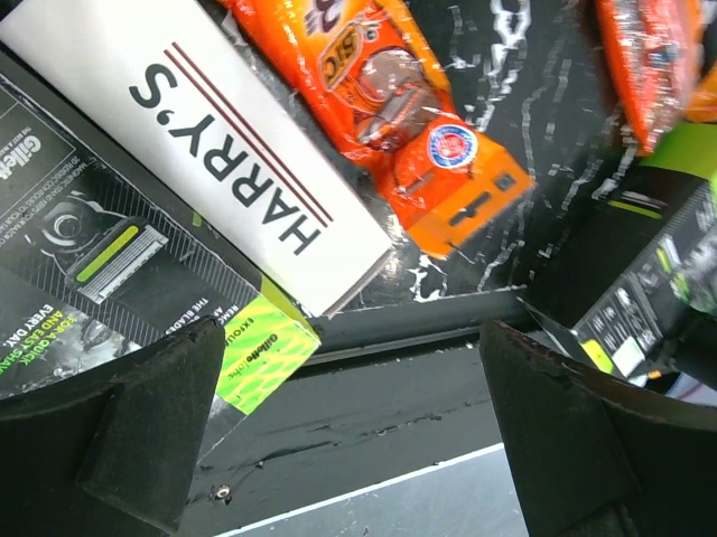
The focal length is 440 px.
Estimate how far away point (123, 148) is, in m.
0.160
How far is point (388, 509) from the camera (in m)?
0.373
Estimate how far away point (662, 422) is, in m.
0.065
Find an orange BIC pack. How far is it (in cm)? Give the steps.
Pixel: (360, 60)
Endpoints: (327, 133), (430, 51)
Apparent size = √((430 − 327)² + (133 − 51)²) = 132 px
True size ≈ 6.5 cm
Depth = focal length × true size ÷ apparent size = 440 × 6.5 ÷ 132 = 21.7 cm
